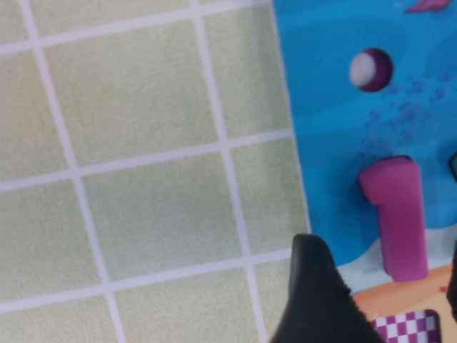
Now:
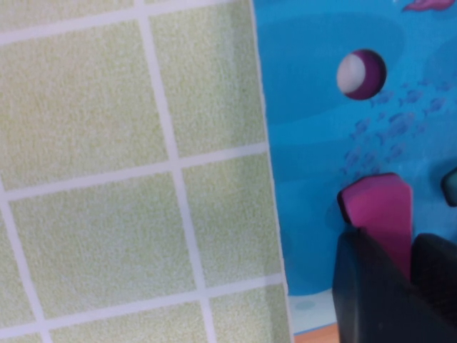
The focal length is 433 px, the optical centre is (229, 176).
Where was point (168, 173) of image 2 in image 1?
[218, 152]
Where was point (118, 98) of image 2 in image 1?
[175, 86]
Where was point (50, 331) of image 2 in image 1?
[114, 292]
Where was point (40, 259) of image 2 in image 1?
[107, 228]
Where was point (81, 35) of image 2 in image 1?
[144, 32]
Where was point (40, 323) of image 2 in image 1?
[105, 285]
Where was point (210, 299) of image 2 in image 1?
[254, 265]
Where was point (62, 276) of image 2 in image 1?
[126, 243]
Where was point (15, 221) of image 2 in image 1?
[86, 195]
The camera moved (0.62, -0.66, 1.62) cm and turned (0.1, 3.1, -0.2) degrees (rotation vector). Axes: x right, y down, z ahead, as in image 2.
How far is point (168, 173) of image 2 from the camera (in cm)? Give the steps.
Same point in image 1: (218, 152)
Lens distortion: small
With the camera's turn undone = (218, 152) rotated by (-0.1, -3.1, 0.2) degrees = (195, 153)
Shift in x = 195 - 168 = 27 px
Pixels from centre = 195 - 229 = -34 px
Depth = (focal length * move right - pixels from centre * move ahead) / shift = (433 * 0.62 - (-34) * 1.62) / 27 = (268.46 - (-55.08)) / 27 = 323.54 / 27 = 12.0 cm
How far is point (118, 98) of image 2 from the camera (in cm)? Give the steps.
Same point in image 1: (175, 86)
Lens distortion: small
With the camera's turn undone = (175, 86) rotated by (-0.1, -3.1, 0.2) degrees = (151, 86)
Shift in x = 151 - 118 = 33 px
Pixels from centre = 151 - 229 = -78 px
Depth = (focal length * move right - pixels from centre * move ahead) / shift = (433 * 0.62 - (-78) * 1.62) / 33 = (268.46 - (-126.36)) / 33 = 394.82 / 33 = 12.0 cm
